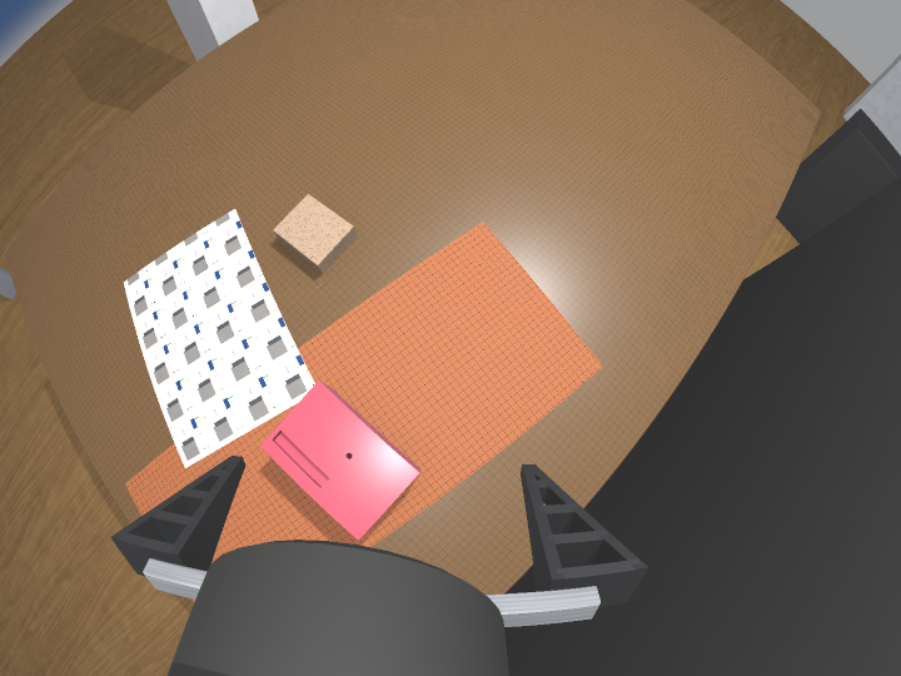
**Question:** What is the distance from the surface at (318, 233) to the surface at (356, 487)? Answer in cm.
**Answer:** 31cm.

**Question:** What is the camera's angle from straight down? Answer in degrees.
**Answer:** 14 deg.

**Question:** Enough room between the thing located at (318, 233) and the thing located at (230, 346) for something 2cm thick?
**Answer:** Yes.

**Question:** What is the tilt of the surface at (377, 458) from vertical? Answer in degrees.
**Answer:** 90 deg.

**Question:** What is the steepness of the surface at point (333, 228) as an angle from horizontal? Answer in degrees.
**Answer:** 0 deg.

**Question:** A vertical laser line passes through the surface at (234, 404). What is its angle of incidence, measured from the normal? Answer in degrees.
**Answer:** 0 deg.

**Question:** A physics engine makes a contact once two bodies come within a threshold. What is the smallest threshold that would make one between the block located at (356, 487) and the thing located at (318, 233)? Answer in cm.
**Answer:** 15cm.

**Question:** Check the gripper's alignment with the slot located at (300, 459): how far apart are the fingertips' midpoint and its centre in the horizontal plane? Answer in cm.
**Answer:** 12cm.

